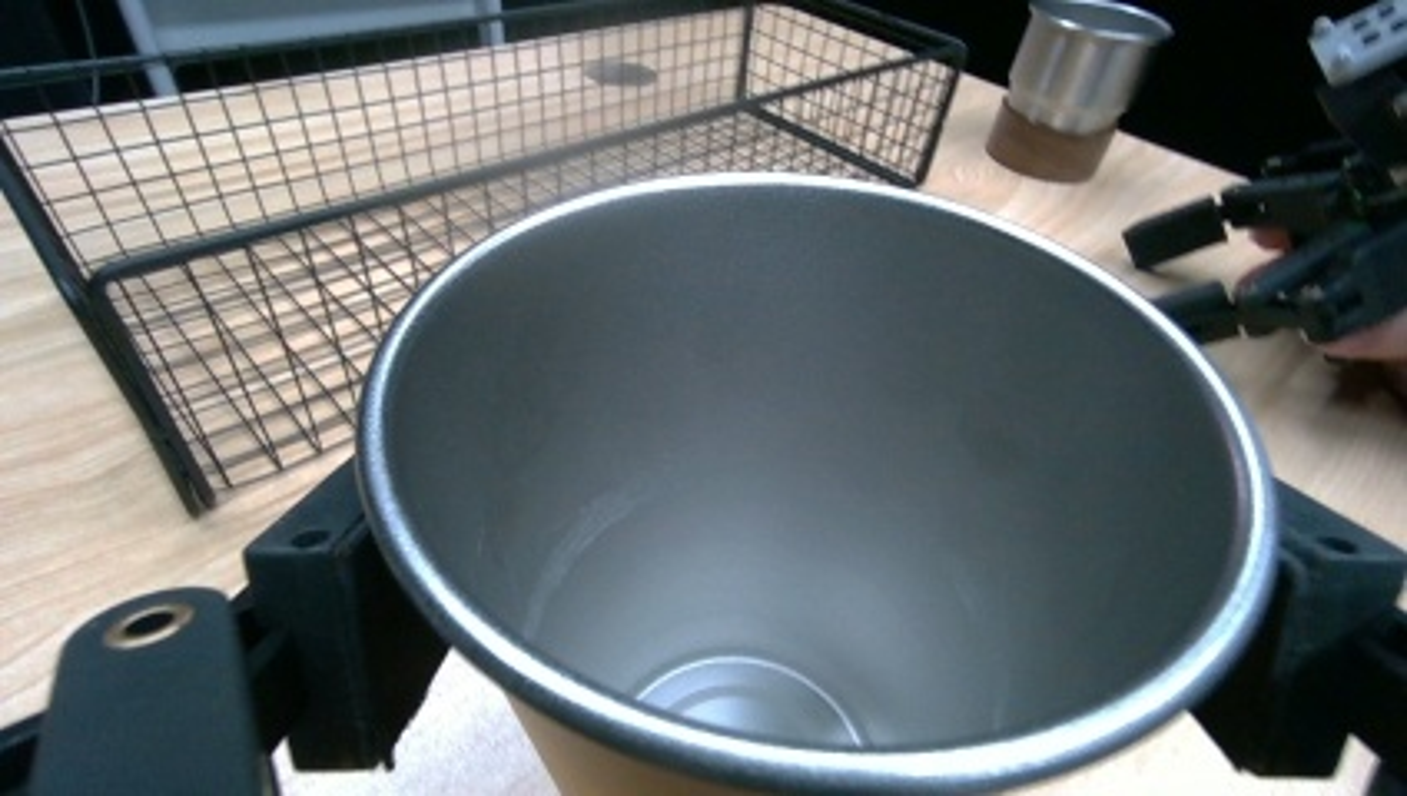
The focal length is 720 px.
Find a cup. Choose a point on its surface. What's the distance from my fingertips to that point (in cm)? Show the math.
Where the fingertips would meet: at (769, 439), depth ≈ 11.2 cm
Cup: at (1093, 41), depth ≈ 38.4 cm
Forward = object depth - fingertip depth = 38.4 - 11.2 = 27.2 cm
Right of the fingertips ≈ 20.1 cm
Down from the fingertips ≈ -19.8 cm
Straight-line distance = √(forward² + right² + down²) = √(27.2² + 20.1² + (-19.8)²) = 39.2 cm
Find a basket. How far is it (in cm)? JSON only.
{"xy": [247, 207], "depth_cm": 32.5}
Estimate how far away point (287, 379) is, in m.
0.244
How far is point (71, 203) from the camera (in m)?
0.314
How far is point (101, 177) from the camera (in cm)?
33.2
